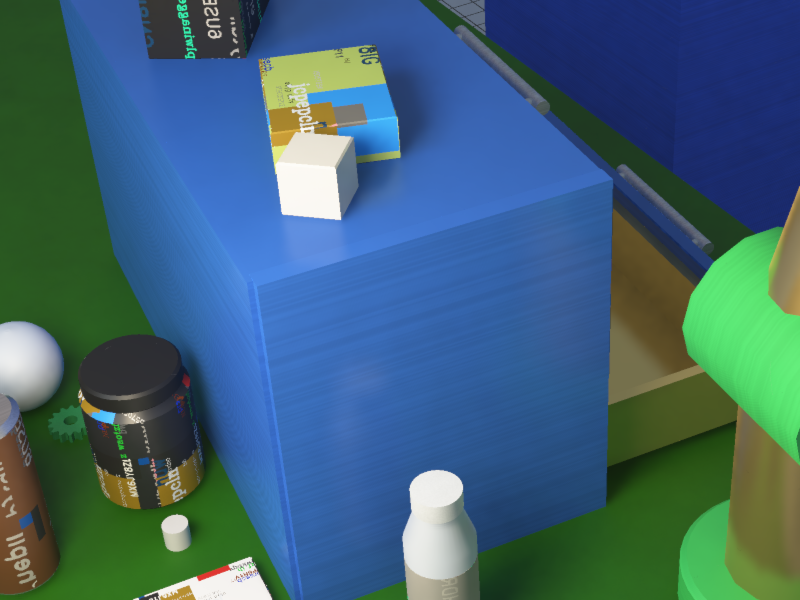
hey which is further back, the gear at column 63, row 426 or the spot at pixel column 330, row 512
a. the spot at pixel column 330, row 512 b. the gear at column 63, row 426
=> b.
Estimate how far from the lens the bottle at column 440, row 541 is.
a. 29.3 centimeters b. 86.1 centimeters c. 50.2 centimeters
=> b.
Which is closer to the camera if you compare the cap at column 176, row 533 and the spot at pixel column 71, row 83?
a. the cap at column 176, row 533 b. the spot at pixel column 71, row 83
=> a.
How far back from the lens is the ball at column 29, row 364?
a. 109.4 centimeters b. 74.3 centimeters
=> a.
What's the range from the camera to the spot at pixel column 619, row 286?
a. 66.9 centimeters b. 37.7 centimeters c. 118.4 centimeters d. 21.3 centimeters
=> c.
